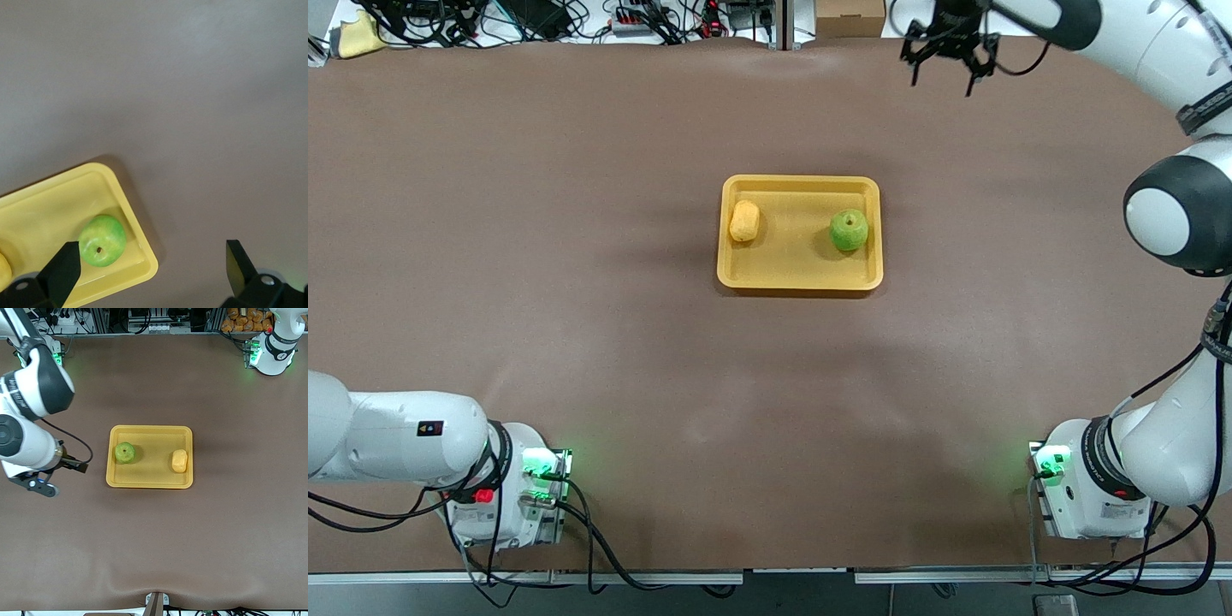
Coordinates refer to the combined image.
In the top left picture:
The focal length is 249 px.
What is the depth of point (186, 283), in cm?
53.6
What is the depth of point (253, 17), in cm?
38.4
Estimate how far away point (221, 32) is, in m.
0.387
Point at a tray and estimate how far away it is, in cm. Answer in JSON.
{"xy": [39, 212], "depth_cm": 44.4}
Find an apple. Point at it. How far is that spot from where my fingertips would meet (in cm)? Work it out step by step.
Where the fingertips would meet: at (152, 245), depth: about 16.4 cm
Apple: at (103, 240), depth: about 40.2 cm
Forward = object depth - fingertip depth = 40.2 - 16.4 = 23.8 cm
Right of the fingertips: about -9.7 cm
Down from the fingertips: about 7.9 cm
Straight-line distance = sqrt(forward^2 + right^2 + down^2) = sqrt(23.8^2 + (-9.7)^2 + 7.9^2) = 26.9 cm
